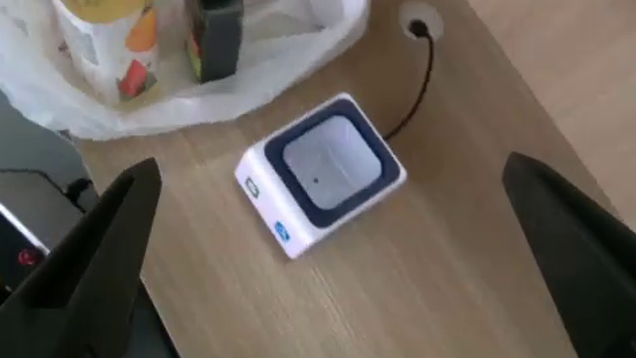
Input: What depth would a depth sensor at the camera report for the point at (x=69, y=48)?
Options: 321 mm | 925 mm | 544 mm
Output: 321 mm
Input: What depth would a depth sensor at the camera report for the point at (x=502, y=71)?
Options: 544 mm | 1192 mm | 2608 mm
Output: 544 mm
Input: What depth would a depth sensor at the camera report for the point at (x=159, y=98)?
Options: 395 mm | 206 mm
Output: 395 mm
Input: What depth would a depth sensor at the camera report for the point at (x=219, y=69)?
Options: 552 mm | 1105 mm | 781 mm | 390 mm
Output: 390 mm
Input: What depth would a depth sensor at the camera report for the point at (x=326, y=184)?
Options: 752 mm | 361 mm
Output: 361 mm
